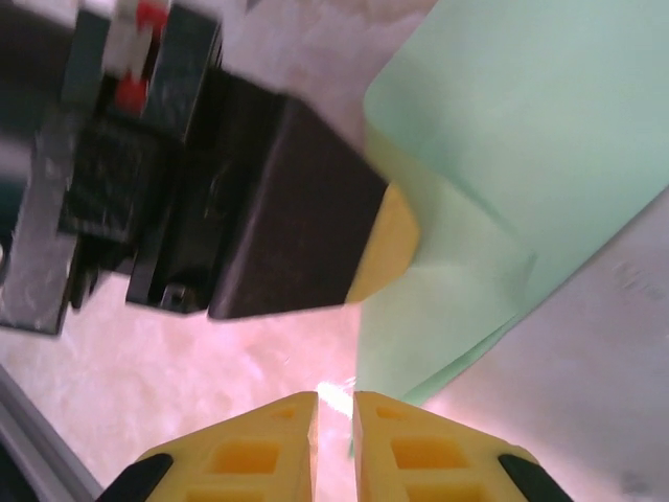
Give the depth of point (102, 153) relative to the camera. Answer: Roughly 66 millimeters from the viewpoint.
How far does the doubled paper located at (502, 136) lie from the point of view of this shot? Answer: 134 millimeters from the camera.
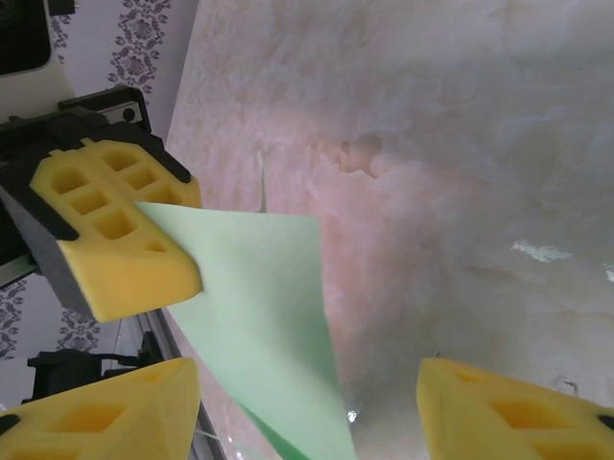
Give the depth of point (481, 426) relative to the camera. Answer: Roughly 62 millimeters from the viewpoint.
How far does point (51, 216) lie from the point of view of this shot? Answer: 102 millimeters from the camera.
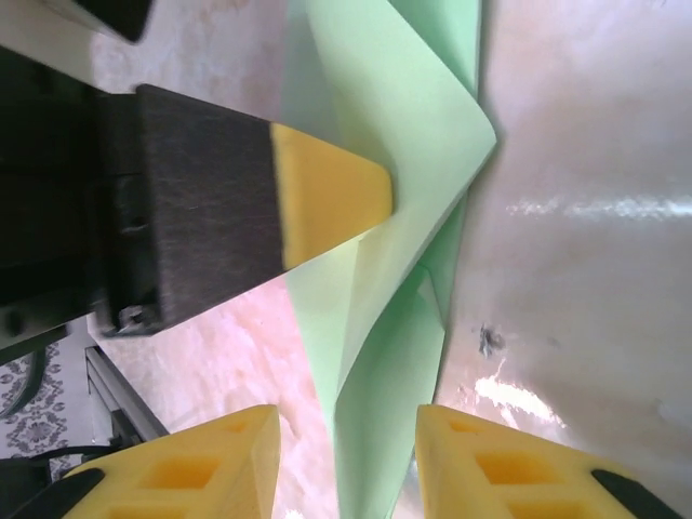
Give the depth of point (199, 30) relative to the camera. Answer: Roughly 219 millimeters from the viewpoint.
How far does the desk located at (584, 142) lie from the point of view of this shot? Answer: 85 millimeters from the camera.
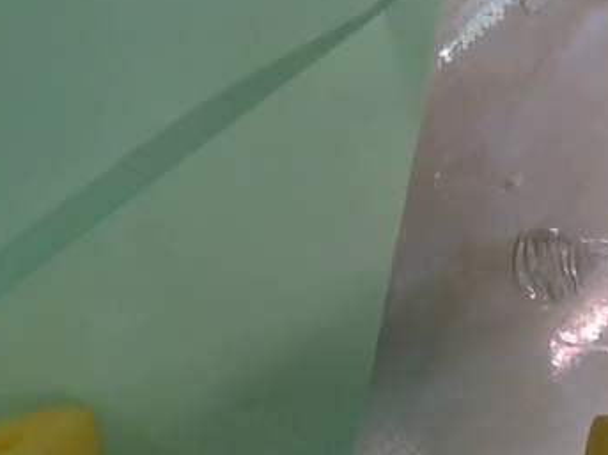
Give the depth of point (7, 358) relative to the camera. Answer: Roughly 101 millimeters from the viewpoint.
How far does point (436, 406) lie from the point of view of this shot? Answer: 126 millimeters from the camera.
